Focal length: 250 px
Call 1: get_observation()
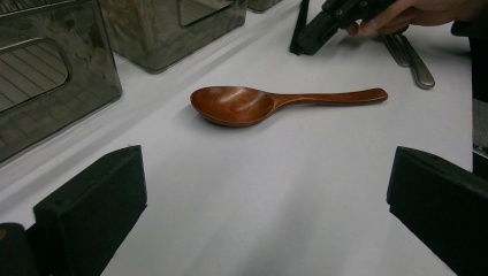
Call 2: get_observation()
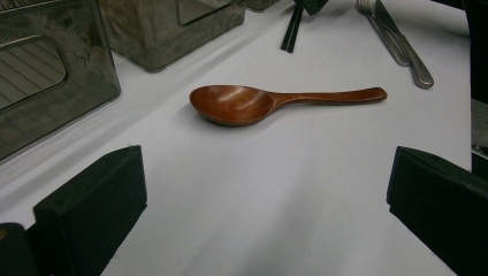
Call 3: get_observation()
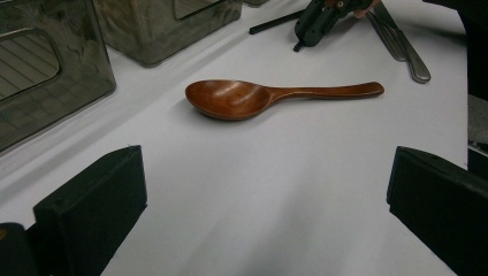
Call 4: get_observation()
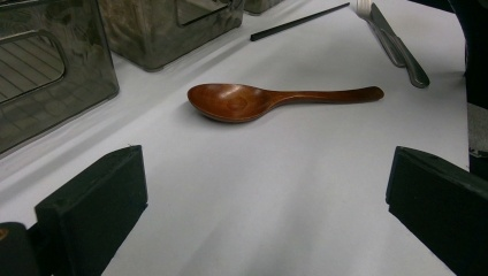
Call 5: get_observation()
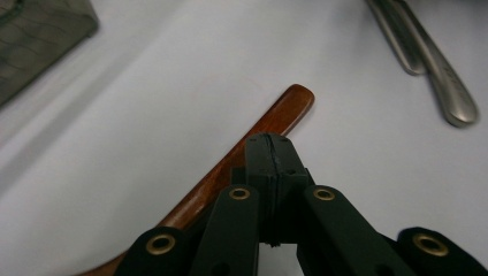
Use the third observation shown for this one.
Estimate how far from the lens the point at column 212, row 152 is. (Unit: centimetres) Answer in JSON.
{"answer_cm": 17.4}
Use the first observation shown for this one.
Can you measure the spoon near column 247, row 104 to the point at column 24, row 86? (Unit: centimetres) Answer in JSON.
{"answer_cm": 17.6}
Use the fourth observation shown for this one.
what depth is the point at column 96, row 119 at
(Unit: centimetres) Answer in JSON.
{"answer_cm": 18.2}
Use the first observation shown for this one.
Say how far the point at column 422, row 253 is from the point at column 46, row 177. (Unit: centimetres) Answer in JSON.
{"answer_cm": 23.3}
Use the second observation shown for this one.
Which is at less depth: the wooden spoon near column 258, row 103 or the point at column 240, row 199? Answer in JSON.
{"answer": "point at column 240, row 199"}
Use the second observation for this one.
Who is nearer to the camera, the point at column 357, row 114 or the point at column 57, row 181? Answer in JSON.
{"answer": "point at column 57, row 181"}
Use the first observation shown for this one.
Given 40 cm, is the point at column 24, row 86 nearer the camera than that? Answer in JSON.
{"answer": true}
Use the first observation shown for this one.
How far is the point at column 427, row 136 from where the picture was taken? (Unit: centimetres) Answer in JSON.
{"answer_cm": 21.7}
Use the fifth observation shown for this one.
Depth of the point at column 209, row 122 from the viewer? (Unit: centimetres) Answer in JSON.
{"answer_cm": 12.5}
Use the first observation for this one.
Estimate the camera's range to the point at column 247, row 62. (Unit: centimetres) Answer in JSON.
{"answer_cm": 25.5}
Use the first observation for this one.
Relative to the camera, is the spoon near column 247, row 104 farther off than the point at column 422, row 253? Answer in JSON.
{"answer": true}
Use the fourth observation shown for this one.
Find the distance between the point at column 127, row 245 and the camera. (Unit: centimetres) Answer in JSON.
{"answer_cm": 12.9}
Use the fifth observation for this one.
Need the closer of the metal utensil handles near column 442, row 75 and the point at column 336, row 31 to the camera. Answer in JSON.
{"answer": "metal utensil handles near column 442, row 75"}
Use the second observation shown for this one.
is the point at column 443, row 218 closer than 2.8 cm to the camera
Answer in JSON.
{"answer": false}
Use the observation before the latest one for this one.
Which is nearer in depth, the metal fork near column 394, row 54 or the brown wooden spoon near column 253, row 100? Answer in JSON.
{"answer": "brown wooden spoon"}
